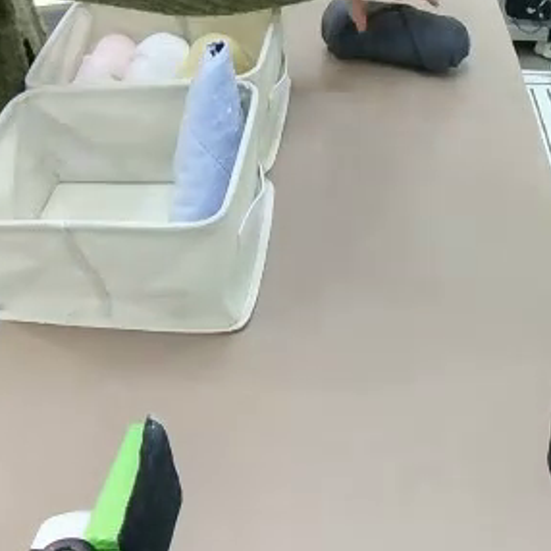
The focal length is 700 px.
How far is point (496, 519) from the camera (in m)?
0.50
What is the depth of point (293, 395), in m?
0.59
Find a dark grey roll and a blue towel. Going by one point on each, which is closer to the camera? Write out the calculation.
Dark grey roll: pixel (409, 37), depth ≈ 91.7 cm
Blue towel: pixel (210, 130), depth ≈ 64.5 cm
Comparison: 64.5 < 91.7
Closer to the camera: blue towel
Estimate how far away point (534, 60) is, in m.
2.67
